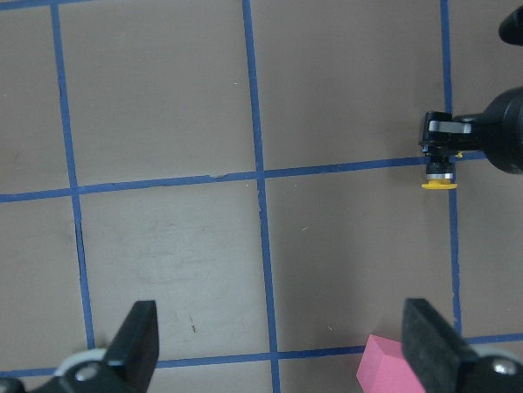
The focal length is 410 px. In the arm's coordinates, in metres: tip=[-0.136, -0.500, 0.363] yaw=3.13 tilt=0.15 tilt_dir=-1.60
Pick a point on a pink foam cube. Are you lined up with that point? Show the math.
Pink foam cube: at (389, 384)
Where the gripper would land: (265, 223)
Gap right in the image ≈ 0.140 m
Gap up in the image ≈ -0.185 m
Image right, in the arm's axes = (cos(yaw), sin(yaw)) = (cos(3.13), sin(3.13)) = (-1.000, 0.012)
Image up, in the arm's axes = (-sin(yaw), cos(yaw)) = (-0.012, -1.000)
Move = gap right · image right + gap up · image up = 0.140 · (-1.000, 0.012) + (-0.185) · (-0.012, -1.000) = (-0.138, 0.187) m
Target = tip + move = (-0.136, -0.500) + (-0.138, 0.187) = (-0.274, -0.313) m
Length of the move = √((-0.138)² + 0.187²) = 0.232 m
Lined up (within 0.02 m)? 0.232 ≥ 0.02, so no
